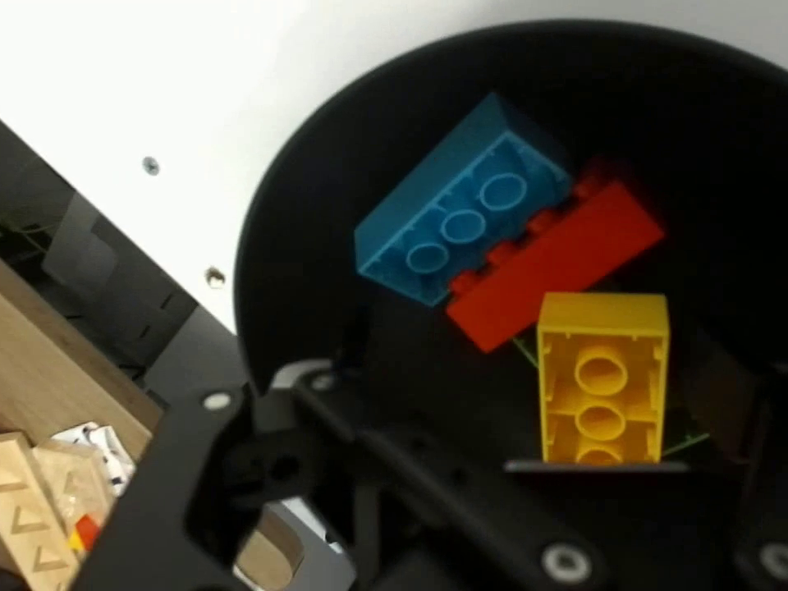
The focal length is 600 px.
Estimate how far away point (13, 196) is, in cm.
111.2
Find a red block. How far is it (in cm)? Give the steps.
Location: (577, 245)
Edge pixels: (465, 332), (634, 198)
Size in the image = sqrt((634 - 465)^2 + (332 - 198)^2) = 216 px
Physical size ≈ 6.0 cm
Distance from the camera = focal length * physical size / size in the image = 600 * 6.0 / 216 = 16.7 cm
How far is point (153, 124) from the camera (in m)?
0.240
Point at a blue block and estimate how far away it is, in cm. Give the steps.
Location: (490, 177)
Edge pixels: (386, 286), (541, 130)
Size in the image = sqrt((541 - 386)^2 + (286 - 130)^2) = 220 px
Physical size ≈ 5.9 cm
Distance from the camera = focal length * physical size / size in the image = 600 * 5.9 / 220 = 16.1 cm
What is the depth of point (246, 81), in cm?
21.9
